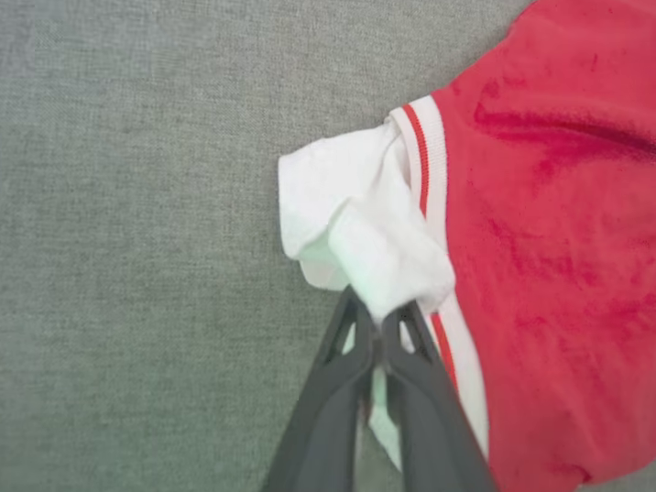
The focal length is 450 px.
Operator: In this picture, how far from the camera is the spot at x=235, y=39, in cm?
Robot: Depth: 17.4 cm.
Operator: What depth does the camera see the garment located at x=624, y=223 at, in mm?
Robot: Somewhere near 184 mm.
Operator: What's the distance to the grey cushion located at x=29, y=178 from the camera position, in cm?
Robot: Approximately 14.8 cm.
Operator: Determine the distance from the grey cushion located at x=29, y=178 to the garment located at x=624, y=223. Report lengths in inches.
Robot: Somewhere around 8.9 in.
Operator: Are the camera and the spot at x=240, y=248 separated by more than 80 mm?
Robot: Yes.
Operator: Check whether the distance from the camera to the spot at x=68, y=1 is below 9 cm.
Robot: No.
